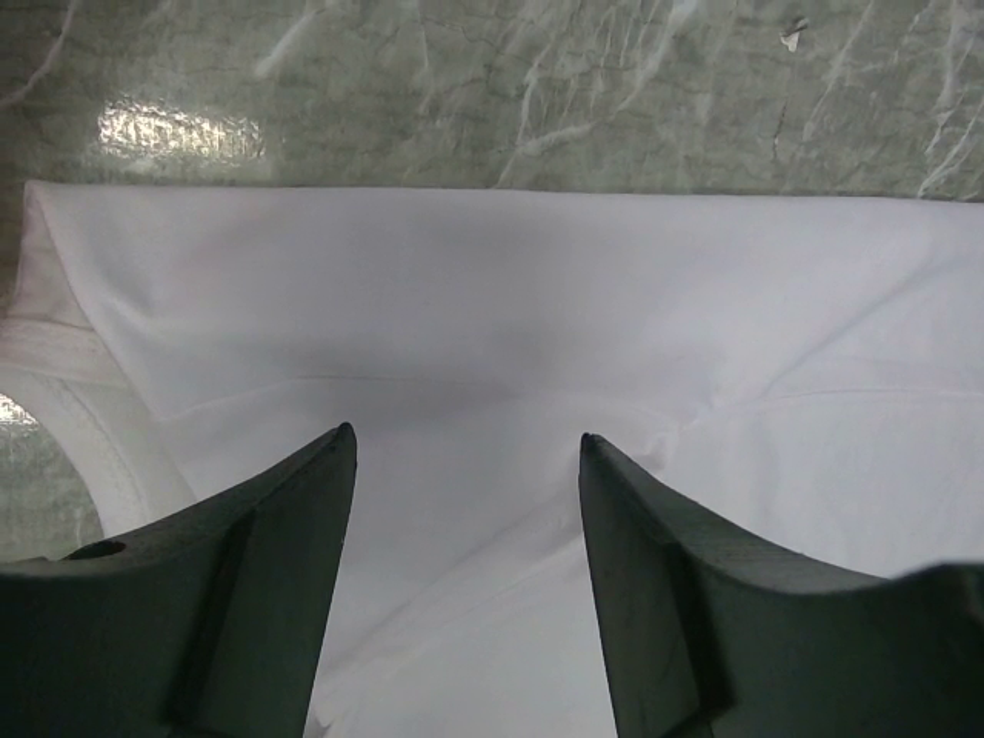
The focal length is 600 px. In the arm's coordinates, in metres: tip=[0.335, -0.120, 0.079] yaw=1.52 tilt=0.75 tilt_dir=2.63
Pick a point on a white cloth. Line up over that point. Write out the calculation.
White cloth: pixel (777, 352)
Where the gripper would land: (402, 383)
Gap right in the image ≈ 0.168 m
Gap up in the image ≈ 0.001 m
Image right, in the arm's axes = (cos(yaw), sin(yaw)) = (cos(1.52), sin(1.52)) = (0.051, 0.999)
Image up, in the arm's axes = (-sin(yaw), cos(yaw)) = (-0.999, 0.051)
Move = gap right × image right + gap up × image up = 0.168 × (0.051, 0.999) + 0.001 × (-0.999, 0.051) = (0.008, 0.168) m
Target = tip + move = (0.335, -0.120) + (0.008, 0.168) = (0.343, 0.048) m
Distance to move = √(0.008² + 0.168²) = 0.168 m
Already lined up (within 0.02 m)? 0.168 ≥ 0.02, so no
